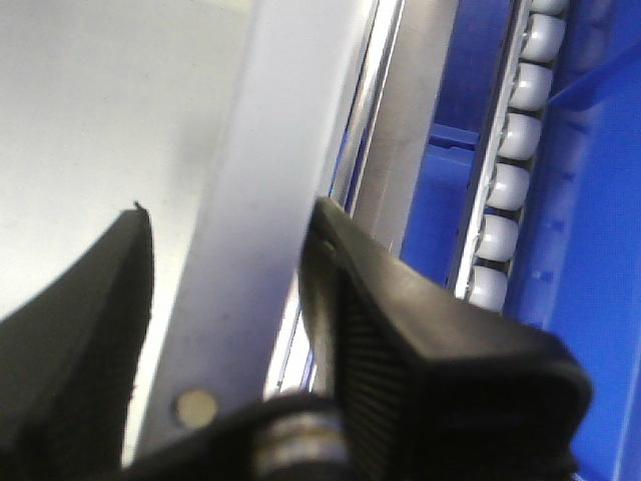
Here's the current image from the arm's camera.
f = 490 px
Q1. Give me the depth of the surface at 638,140.
A) 15.2cm
B) 9.7cm
C) 23.9cm
A1. C) 23.9cm

Q2. In this picture, how far from the camera is the surface at 581,248?
A) 26.2cm
B) 43.5cm
A2. A) 26.2cm

Q3. The surface at 510,449 or the surface at 191,74: which one is nearer the camera?
A) the surface at 510,449
B) the surface at 191,74
A3. A) the surface at 510,449

Q4. Along the optical axis, what's the offset from the surface at 307,157 to the surface at 379,173?
A) 20.1cm
B) 4.5cm
C) 7.4cm
D) 12.2cm
A4. A) 20.1cm

